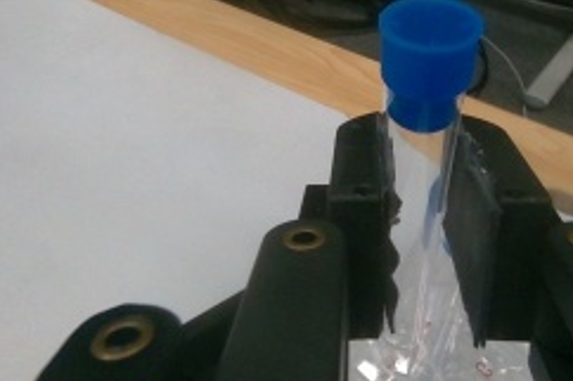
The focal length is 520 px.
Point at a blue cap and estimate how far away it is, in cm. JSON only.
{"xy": [432, 62], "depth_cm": 6.5}
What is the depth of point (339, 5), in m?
1.585
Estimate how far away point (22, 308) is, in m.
0.249
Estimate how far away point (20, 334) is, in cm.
24.0
